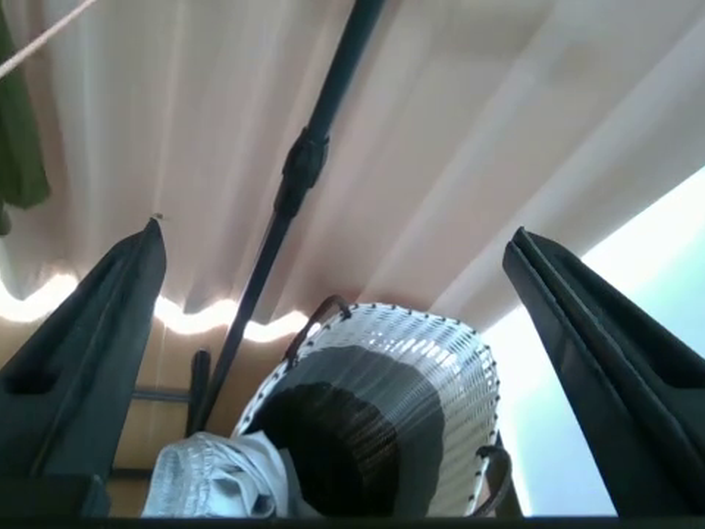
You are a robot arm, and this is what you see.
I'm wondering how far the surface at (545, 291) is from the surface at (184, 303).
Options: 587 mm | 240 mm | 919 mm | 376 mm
919 mm

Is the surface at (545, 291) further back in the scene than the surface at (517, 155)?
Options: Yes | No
No

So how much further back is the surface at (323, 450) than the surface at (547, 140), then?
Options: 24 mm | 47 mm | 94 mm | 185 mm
185 mm

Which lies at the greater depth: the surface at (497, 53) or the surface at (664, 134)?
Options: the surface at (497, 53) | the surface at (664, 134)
the surface at (664, 134)

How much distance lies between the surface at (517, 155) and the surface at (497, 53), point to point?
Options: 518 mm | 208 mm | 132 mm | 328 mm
208 mm

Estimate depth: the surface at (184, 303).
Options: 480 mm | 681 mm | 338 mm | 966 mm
966 mm

